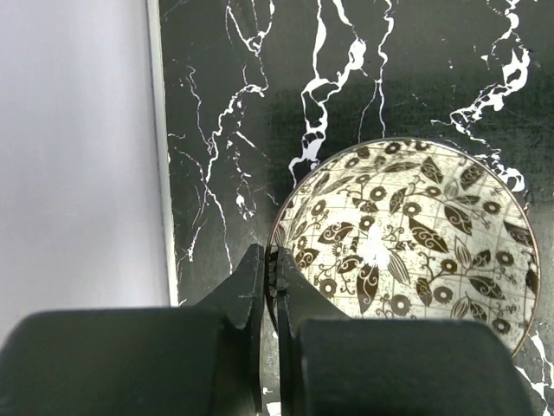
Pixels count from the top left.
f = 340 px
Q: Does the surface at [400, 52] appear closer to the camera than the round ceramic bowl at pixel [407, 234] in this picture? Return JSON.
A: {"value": false}
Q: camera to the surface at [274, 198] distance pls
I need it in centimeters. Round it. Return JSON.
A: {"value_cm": 25}
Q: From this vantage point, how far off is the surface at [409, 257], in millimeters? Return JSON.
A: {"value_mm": 176}
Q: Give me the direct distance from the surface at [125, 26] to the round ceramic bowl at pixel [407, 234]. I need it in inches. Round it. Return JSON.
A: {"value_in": 9}
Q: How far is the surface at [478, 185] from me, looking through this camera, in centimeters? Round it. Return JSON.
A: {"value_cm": 15}
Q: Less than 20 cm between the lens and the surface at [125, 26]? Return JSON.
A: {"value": false}
